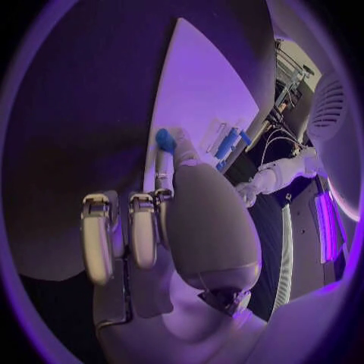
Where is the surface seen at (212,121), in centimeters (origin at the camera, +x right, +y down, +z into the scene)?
(5.4, -7.8, 15.1)

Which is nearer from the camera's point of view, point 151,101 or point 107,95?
point 107,95

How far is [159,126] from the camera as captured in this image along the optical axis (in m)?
0.102

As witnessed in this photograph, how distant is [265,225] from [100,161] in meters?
1.743

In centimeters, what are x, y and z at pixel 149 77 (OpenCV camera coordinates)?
(-2.4, -6.7, 6.3)

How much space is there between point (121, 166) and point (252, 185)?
0.483 meters

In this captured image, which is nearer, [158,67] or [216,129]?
[158,67]

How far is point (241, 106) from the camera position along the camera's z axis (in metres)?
0.172

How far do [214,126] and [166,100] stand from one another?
0.106m

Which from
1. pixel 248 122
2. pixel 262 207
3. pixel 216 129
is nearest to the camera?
pixel 216 129

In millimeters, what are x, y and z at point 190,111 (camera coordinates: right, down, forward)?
(14, -68, 112)

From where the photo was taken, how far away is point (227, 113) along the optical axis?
161 mm

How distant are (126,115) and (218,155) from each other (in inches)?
7.53

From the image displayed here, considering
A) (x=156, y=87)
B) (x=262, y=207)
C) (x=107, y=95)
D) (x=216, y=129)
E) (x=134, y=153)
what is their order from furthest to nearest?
(x=262, y=207)
(x=216, y=129)
(x=134, y=153)
(x=156, y=87)
(x=107, y=95)

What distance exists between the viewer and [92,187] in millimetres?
94

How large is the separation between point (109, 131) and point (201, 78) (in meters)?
0.100

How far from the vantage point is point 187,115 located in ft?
0.373

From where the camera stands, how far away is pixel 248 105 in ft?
0.639

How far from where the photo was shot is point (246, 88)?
141mm

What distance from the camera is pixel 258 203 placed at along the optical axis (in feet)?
4.220

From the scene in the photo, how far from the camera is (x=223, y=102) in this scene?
0.441 ft

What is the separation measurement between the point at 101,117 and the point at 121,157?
4.3 centimetres

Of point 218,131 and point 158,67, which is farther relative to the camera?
point 218,131
